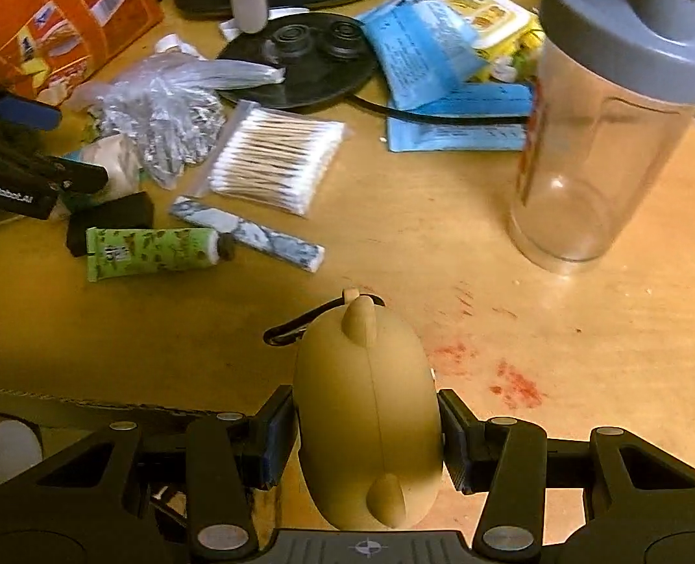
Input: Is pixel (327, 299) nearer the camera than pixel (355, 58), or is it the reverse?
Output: Pixel (327, 299).
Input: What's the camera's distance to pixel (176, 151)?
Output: 337 millimeters.
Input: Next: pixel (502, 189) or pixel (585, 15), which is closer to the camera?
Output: Pixel (585, 15).
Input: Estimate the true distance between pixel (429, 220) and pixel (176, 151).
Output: 191 millimeters.
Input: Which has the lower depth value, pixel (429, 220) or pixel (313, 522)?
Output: Pixel (313, 522).
